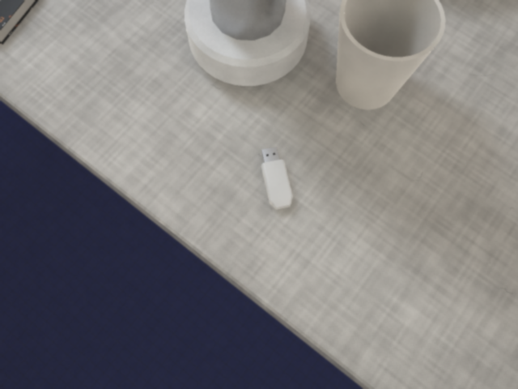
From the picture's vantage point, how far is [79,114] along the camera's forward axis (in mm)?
397

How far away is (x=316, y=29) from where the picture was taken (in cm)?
42.7

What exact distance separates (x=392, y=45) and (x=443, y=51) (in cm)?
5.9

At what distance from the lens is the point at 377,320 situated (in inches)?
13.63

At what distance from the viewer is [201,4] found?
15.41 inches

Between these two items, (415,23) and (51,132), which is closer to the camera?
(415,23)

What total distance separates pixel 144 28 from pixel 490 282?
1.128 ft

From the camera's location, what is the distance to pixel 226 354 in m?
1.187

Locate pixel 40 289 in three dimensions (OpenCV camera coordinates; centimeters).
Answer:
(-54.9, 23.8, 123.3)

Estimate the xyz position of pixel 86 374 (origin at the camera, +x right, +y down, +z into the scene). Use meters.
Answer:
(-0.410, 0.428, 1.168)

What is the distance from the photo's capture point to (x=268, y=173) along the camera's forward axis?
0.373 meters

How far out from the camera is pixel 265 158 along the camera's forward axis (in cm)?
37.9

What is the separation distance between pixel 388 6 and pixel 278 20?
0.270 feet

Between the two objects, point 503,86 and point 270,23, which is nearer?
point 270,23

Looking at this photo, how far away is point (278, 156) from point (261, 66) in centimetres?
7.0

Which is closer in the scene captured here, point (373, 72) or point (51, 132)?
point (373, 72)

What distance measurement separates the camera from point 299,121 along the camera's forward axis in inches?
15.64
